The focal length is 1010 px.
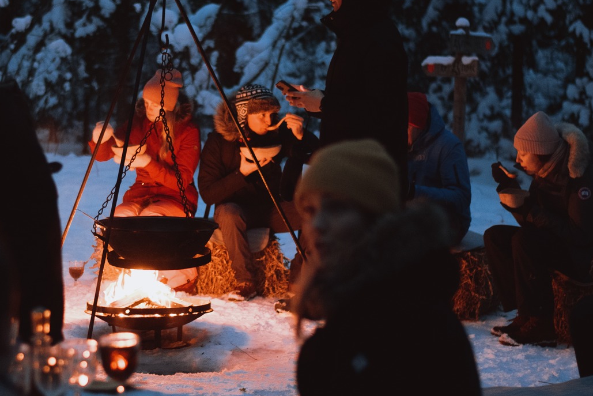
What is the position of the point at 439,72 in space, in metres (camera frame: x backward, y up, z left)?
(-10.87, 1.32, -1.49)

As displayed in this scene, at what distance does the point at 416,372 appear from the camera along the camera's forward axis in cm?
223

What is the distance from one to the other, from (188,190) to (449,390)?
5920mm

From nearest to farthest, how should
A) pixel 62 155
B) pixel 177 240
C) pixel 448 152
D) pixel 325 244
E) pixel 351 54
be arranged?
pixel 325 244 → pixel 351 54 → pixel 177 240 → pixel 448 152 → pixel 62 155

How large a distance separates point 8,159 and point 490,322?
5254 mm

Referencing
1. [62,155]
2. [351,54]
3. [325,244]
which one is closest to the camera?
[325,244]

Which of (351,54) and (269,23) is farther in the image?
(269,23)

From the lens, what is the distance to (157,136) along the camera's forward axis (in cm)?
817

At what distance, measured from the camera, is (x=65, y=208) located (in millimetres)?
11921

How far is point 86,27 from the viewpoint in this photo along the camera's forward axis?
604 inches

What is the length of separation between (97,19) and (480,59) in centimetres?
616

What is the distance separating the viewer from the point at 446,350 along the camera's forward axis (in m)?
2.27

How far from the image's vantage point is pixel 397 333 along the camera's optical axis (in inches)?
89.0

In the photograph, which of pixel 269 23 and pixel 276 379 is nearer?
pixel 276 379

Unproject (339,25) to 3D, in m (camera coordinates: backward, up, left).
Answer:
(-5.22, 0.88, -0.22)

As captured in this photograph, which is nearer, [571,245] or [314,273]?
[314,273]

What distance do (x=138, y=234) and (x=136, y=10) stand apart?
10.5 m

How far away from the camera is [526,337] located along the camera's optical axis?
7.04 metres

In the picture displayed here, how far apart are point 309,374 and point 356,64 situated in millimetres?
2928

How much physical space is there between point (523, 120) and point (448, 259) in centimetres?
1569

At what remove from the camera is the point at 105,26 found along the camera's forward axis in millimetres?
15592

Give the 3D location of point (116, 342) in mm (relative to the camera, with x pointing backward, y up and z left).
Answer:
(-2868, -412, 512)

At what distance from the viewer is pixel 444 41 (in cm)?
1691
